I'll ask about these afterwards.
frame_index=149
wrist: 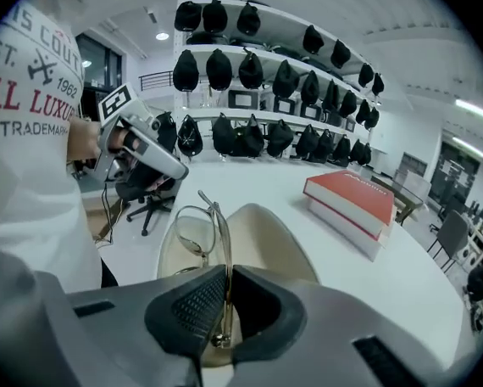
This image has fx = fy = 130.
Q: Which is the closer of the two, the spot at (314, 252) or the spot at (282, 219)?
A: the spot at (314, 252)
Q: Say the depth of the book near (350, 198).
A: about 18.6 cm
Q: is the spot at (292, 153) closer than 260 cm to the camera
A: yes
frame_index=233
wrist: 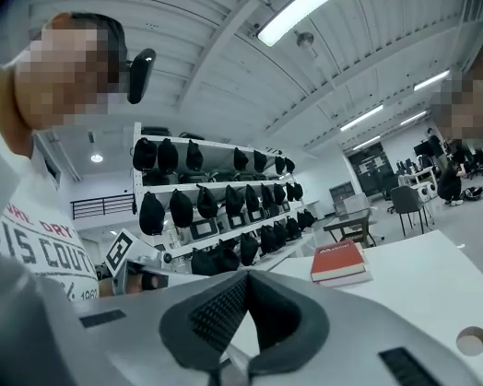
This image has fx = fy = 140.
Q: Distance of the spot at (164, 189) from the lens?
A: about 84.6 cm
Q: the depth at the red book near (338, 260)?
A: about 36.4 cm
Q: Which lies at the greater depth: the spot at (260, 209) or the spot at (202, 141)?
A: the spot at (260, 209)
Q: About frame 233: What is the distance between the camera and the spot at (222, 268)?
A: about 83.2 cm
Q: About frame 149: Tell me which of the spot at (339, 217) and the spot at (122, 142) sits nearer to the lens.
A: the spot at (122, 142)
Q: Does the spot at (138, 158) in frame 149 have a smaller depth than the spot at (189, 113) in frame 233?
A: yes
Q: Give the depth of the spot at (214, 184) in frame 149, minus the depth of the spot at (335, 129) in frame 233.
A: -302.0 cm
